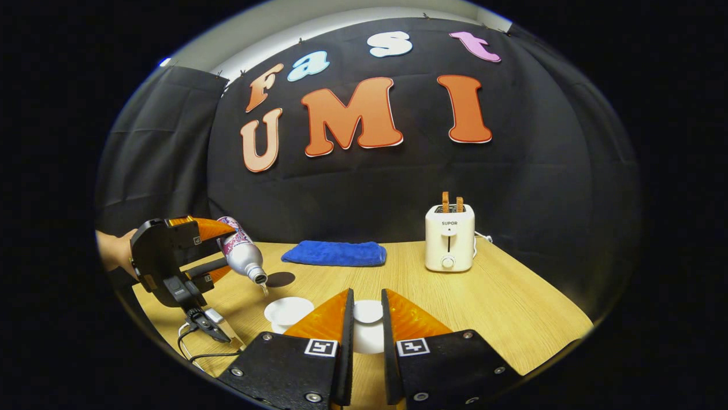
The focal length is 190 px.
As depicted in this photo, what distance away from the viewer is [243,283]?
38.6 centimetres

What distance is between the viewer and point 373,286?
0.37 m

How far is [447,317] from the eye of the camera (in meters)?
0.22

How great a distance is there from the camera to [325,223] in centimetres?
68.7

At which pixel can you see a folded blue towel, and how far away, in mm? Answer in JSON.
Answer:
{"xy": [334, 254], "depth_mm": 548}

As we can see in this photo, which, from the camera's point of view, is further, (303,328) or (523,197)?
(523,197)

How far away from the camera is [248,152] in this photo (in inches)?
29.41

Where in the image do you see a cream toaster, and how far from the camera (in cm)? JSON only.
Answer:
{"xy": [449, 237], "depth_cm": 35.6}

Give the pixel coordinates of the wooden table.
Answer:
[513, 309]

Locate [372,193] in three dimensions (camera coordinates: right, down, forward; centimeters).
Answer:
(3.0, -4.4, 61.7)

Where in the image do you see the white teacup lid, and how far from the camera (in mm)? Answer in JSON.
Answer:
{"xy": [368, 314], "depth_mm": 111}

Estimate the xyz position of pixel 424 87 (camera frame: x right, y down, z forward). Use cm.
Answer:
(19.9, -44.6, 47.7)

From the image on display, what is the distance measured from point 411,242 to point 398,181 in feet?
0.80

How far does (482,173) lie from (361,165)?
15.54 inches

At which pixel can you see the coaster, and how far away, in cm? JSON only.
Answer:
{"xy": [280, 279], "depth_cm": 42.4}

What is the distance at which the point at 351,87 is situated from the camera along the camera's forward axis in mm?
566

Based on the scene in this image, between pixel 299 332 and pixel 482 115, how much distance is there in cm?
67.3

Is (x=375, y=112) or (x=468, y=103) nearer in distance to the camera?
(x=468, y=103)

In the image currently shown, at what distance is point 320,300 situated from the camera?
0.33m

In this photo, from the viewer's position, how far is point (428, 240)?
1.303 feet

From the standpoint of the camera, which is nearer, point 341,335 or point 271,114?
point 341,335

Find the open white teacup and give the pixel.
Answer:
(287, 310)

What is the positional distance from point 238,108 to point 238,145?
0.33m
